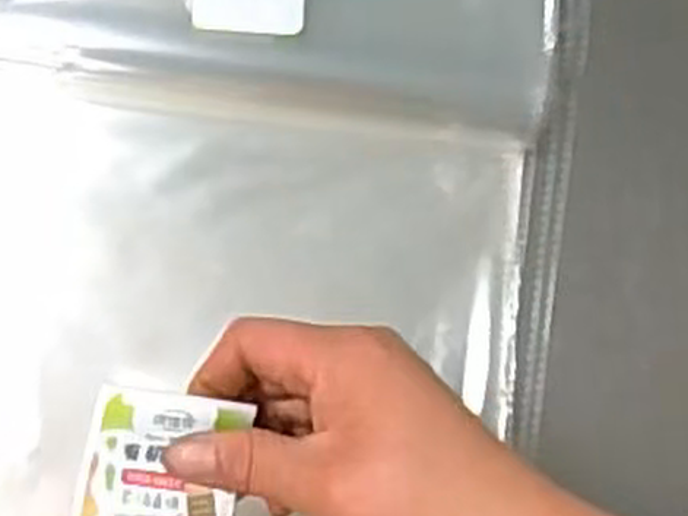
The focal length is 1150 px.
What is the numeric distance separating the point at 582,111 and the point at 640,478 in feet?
0.56

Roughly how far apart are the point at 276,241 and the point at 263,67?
0.270ft

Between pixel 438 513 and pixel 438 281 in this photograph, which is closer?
pixel 438 513

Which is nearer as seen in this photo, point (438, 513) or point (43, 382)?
point (438, 513)

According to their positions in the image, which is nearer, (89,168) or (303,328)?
(303,328)

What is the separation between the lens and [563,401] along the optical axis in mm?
543

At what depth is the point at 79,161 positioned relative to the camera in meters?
0.52

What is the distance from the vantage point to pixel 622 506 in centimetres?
54.3

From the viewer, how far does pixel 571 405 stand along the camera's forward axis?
0.54 metres

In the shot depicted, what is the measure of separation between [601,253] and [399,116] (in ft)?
0.38

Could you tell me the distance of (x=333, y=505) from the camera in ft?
1.20

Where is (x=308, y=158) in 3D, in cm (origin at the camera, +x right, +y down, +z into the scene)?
(-1.7, -4.7, 54.1)

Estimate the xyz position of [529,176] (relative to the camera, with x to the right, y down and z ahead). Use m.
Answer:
(0.086, -0.039, 0.545)

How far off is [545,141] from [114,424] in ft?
0.86

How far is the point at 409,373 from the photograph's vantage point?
1.230 feet

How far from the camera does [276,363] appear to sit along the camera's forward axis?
1.257 ft

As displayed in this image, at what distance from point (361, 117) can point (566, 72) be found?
10.0 cm

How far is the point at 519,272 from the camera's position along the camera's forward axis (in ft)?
1.79

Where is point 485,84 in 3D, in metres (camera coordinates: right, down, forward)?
(0.066, -0.081, 0.538)

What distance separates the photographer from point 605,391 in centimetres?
54.8

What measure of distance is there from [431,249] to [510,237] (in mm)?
37
